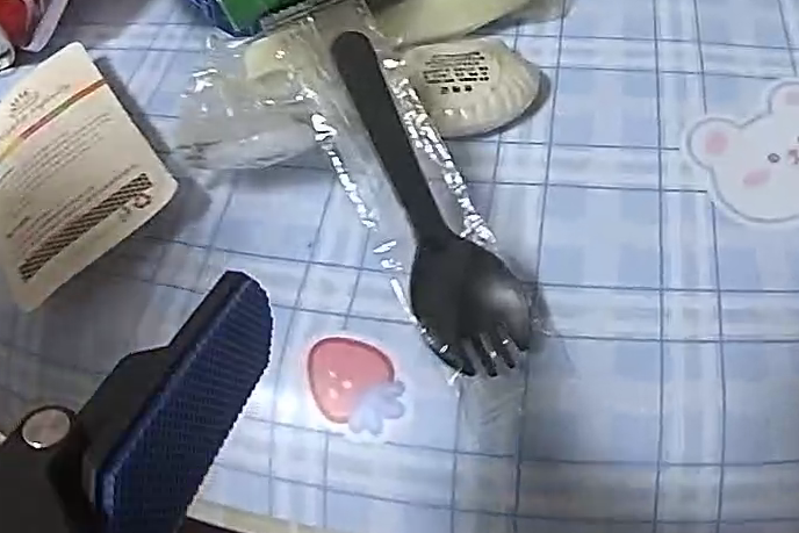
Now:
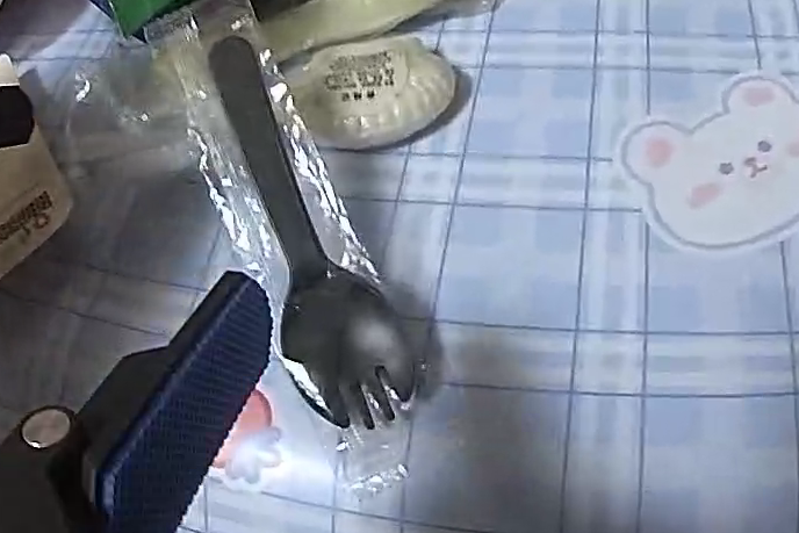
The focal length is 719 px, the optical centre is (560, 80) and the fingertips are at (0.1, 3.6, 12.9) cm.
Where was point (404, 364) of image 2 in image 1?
[521, 318]
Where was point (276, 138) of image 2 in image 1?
[399, 125]
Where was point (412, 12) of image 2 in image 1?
[492, 17]
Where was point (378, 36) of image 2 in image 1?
[462, 37]
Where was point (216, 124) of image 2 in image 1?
[340, 111]
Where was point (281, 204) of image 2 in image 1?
[406, 183]
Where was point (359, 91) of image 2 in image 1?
[457, 85]
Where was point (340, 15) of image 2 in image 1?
[428, 18]
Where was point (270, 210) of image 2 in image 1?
[397, 187]
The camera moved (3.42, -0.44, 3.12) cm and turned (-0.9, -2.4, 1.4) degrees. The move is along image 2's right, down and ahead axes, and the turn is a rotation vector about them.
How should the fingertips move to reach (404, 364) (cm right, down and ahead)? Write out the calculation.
Same point in image 1: (521, 318)
Lens distortion: noticeable, but triangulation still works here
Without the rotation = (521, 318) rotated by (0.9, 2.4, -1.4) degrees = (557, 306)
Disparity in x = 557 − 404 = 153 px
Pixels from centre = 557 − 560 = -3 px
Depth = (focal length × move right − pixels from centre × move ahead) ÷ disparity = (719 × 3.42 − (-3) × 3.12) ÷ 153 = (2458.98 − (-9.36)) ÷ 153 = 2468.34 ÷ 153 = 16.1 cm
Right of the camera ≈ -3.8 cm
Down from the camera ≈ 6.9 cm
From the fingertips = (right, down, depth) − fingertips = (-3.8, 6.9, 16.1) − (0.1, 3.6, 12.9) = (-3.9, 3.3, 3.2) cm
Between the fingers? no
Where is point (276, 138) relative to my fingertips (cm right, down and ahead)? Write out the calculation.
Same point in image 1: (399, 125)
Lens distortion: too large to triangulate
Depth ≈ 17.0 cm
Right of the camera ≈ -7.1 cm
Down from the camera ≈ 1.5 cm
From the fingertips = (right, down, depth) − fingertips = (-7.1, 1.5, 17.0) − (0.1, 3.6, 12.9) = (-7.2, -2.1, 4.1) cm
Between the fingers? no
